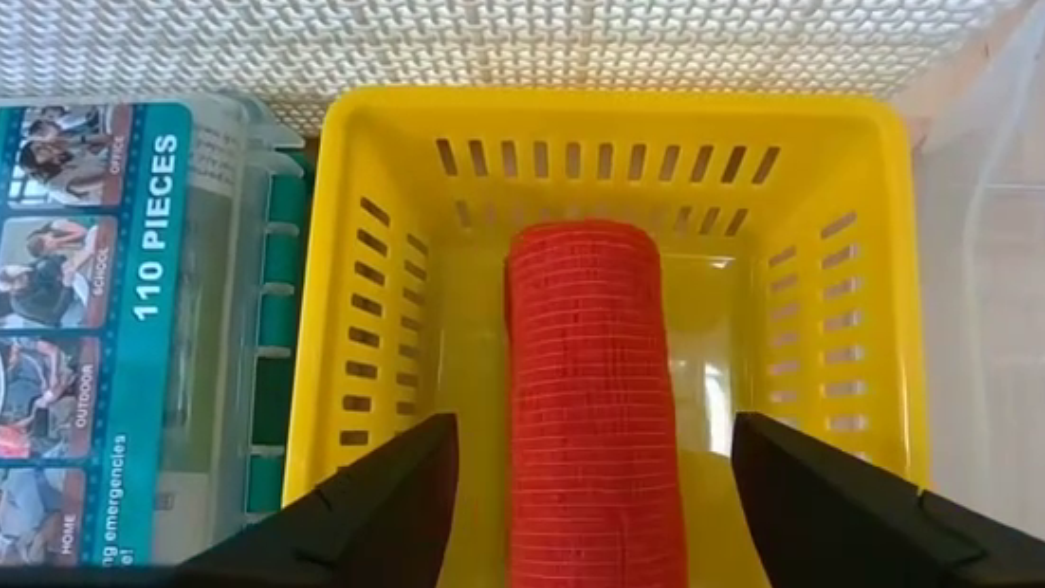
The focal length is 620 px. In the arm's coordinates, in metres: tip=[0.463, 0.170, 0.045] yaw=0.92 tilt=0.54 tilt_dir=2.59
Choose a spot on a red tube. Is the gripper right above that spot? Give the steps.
Red tube: at (592, 437)
Spot straight below the gripper: (599, 436)
Error right in the image ~ -0.001 m
Error up in the image ~ 0.000 m
Image right, in the arm's axes = (cos(yaw), sin(yaw)) = (cos(0.92), sin(0.92)) = (0.606, 0.796)
Image up, in the arm's axes = (-sin(yaw), cos(yaw)) = (-0.796, 0.606)
Move = error right * image right + error up * image up = -0.001 * (0.606, 0.796) + 0.000 * (-0.796, 0.606) = (-0.001, -0.001) m
Goal = tip + move = (0.463, 0.170) + (-0.001, -0.001) = (0.462, 0.169) m
Distance to move = sqrt((-0.001)**2 + (-0.001)**2) = 0.001 m
Lined up (within 0.02 m)? 0.001 < 0.02, so yes
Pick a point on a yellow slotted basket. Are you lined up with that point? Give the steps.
Yellow slotted basket: at (372, 247)
Spot straight below the gripper: (599, 436)
Error right in the image ~ -0.049 m
Error up in the image ~ 0.041 m
Image right, in the arm's axes = (cos(yaw), sin(yaw)) = (cos(0.92), sin(0.92)) = (0.606, 0.796)
Image up, in the arm's axes = (-sin(yaw), cos(yaw)) = (-0.796, 0.606)
Move = error right * image right + error up * image up = -0.049 * (0.606, 0.796) + 0.041 * (-0.796, 0.606) = (-0.062, -0.014) m
Goal = tip + move = (0.463, 0.170) + (-0.062, -0.014) = (0.401, 0.156) m
Distance to move = sqrt((-0.062)**2 + (-0.014)**2) = 0.064 m
Lined up (within 0.02 m)? 0.064 >= 0.02, so no
